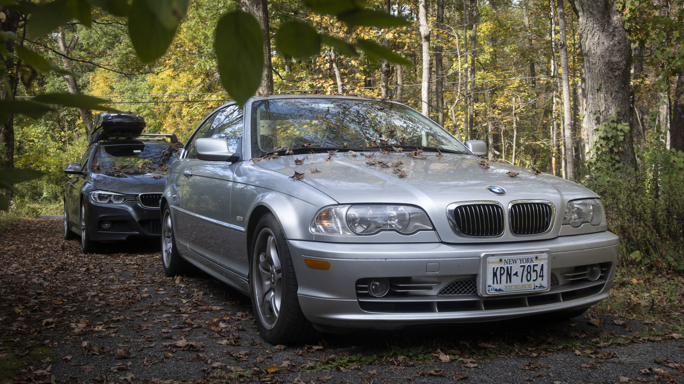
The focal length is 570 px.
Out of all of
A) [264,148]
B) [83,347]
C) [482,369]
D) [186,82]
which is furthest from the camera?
[186,82]

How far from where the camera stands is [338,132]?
13.9 feet

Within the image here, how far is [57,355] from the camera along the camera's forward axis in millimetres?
3316

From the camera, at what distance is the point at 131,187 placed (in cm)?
757

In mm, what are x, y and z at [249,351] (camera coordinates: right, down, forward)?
(-529, 914, 3271)

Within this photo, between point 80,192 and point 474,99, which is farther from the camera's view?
point 474,99

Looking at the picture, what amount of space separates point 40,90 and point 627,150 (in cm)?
740

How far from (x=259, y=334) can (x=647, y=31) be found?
8095mm

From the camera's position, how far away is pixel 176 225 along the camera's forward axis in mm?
5348

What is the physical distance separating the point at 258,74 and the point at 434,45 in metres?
28.8

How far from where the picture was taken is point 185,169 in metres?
5.19

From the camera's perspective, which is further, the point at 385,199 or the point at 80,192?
the point at 80,192

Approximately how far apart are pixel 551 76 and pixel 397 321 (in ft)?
83.9

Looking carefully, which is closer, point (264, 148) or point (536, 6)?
point (264, 148)

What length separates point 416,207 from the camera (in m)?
2.95

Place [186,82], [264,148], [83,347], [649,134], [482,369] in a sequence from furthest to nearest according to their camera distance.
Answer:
[186,82] → [649,134] → [264,148] → [83,347] → [482,369]

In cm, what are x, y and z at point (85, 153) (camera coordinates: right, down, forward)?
(-413, -62, 920)

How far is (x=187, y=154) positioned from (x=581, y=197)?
146 inches

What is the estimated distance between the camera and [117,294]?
506cm

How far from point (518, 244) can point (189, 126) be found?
30.2 m

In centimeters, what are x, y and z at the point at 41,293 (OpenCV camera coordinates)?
(-275, 93, 524)

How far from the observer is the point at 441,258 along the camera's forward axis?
9.36 ft

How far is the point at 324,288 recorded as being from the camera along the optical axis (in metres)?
2.90
